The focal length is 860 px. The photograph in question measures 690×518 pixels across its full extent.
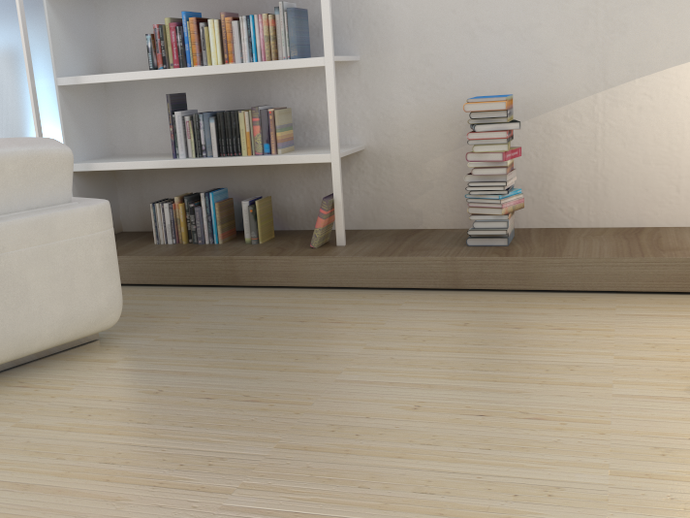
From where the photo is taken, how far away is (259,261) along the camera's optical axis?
14.0 feet

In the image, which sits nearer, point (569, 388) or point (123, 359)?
point (569, 388)

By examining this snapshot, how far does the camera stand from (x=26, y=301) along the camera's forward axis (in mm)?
3161

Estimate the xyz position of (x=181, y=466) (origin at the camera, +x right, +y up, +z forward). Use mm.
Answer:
(-446, -565, 2315)

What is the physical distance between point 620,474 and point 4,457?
1.70 m

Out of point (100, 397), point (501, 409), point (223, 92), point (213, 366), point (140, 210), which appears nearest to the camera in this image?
point (501, 409)

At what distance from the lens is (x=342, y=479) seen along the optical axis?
2180 mm

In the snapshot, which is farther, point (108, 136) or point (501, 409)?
point (108, 136)

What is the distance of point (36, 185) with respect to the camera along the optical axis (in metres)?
3.28

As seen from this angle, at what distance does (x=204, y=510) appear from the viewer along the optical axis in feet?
6.75

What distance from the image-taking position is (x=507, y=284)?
3912 mm

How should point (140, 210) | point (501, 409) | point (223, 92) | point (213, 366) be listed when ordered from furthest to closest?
1. point (140, 210)
2. point (223, 92)
3. point (213, 366)
4. point (501, 409)

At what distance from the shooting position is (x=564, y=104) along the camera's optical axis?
436cm

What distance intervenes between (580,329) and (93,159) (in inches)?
118

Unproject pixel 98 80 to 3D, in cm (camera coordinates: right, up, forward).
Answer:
(-131, 95, 459)

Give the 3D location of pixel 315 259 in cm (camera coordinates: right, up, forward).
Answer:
(-14, 0, 417)

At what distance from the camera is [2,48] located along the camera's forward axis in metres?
4.48

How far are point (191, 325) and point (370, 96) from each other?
5.55 ft

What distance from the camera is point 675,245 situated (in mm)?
3892

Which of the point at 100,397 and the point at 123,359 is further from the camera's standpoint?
the point at 123,359

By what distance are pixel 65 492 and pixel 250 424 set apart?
59 centimetres

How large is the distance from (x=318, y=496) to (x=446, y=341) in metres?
1.27

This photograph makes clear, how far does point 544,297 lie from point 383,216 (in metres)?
1.24
